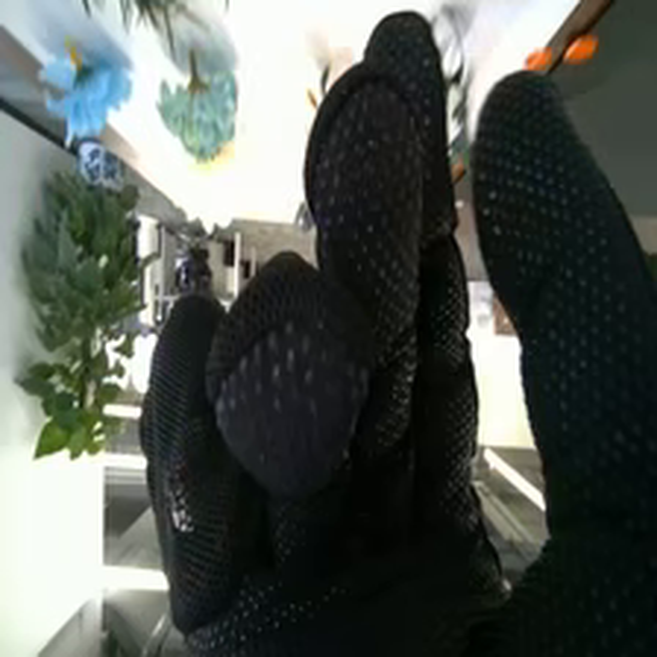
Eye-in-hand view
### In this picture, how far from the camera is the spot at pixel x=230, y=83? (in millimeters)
Approximately 218 millimetres.

